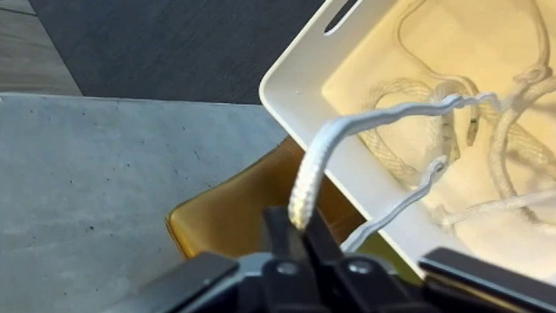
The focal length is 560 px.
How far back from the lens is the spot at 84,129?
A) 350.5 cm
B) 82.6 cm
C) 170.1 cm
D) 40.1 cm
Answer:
B)
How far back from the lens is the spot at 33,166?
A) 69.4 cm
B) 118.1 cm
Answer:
A)
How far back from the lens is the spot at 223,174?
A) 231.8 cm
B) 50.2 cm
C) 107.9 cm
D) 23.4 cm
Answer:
C)
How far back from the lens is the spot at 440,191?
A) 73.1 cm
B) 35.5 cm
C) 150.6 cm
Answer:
A)
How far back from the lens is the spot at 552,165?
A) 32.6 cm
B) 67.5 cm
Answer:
B)
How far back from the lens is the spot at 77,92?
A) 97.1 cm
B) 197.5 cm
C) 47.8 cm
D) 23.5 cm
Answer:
B)
